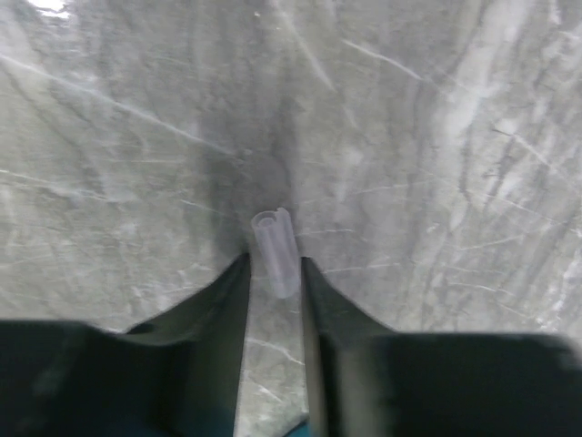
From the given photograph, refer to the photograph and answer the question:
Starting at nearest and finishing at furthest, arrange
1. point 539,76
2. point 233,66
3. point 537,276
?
point 233,66, point 539,76, point 537,276

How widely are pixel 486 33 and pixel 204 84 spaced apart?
95 millimetres

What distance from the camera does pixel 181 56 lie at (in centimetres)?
10.4

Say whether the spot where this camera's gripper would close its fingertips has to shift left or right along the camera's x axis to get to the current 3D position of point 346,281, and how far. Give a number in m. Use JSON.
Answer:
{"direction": "right", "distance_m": 0.033}

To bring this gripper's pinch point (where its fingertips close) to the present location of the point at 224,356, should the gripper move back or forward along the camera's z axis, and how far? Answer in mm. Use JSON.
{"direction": "back", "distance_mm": 58}

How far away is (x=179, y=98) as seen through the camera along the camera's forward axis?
0.11m

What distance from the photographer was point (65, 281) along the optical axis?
0.14 m

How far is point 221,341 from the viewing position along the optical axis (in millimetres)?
88

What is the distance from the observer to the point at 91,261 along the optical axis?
13.7 centimetres

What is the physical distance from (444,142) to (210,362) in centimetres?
11.6

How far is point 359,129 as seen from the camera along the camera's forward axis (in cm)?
12.8

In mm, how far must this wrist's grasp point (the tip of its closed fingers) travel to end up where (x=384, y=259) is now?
54

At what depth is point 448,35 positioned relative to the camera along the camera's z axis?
116 mm

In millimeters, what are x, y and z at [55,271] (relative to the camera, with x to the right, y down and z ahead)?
(-90, 20, 136)

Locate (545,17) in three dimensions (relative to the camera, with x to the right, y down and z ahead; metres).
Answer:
(0.086, -0.068, 0.119)

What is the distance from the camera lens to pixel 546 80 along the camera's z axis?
132 millimetres

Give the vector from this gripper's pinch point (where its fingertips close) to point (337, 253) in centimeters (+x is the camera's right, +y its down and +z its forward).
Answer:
(2.7, -0.3, 1.1)

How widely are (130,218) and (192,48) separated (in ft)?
0.21

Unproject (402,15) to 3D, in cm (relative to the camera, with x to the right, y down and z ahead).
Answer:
(3.5, -6.3, 10.9)

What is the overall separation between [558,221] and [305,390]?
0.17 metres

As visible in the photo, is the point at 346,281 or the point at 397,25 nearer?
the point at 397,25

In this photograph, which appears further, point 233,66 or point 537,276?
point 537,276

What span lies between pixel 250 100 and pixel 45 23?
0.06 m

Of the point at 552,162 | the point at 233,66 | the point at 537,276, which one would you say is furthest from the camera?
the point at 537,276

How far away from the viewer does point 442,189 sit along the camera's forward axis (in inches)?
5.96

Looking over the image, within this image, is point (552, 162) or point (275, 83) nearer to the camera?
point (275, 83)
